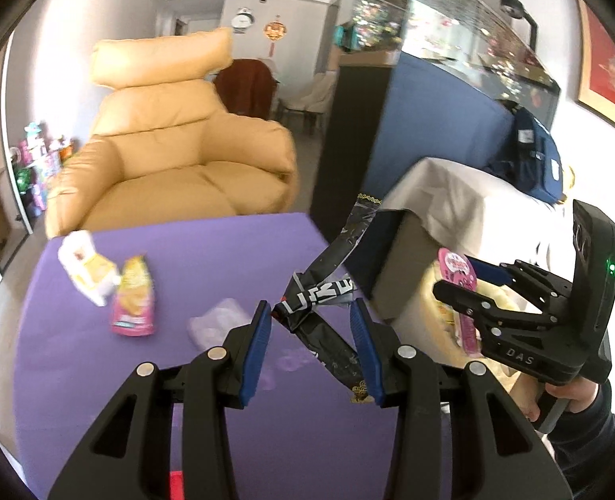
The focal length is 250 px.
The surface at (314, 449) is how far from the camera? -> 17.7 centimetres.
How far is the surface at (273, 69) located from the surface at (445, 351)? -> 318.6 centimetres.
Need depth of the surface at (445, 351) from the camera. -> 25.9 centimetres.
Measure the surface at (163, 353) to the surface at (314, 449), straight line. -> 18.7 centimetres.
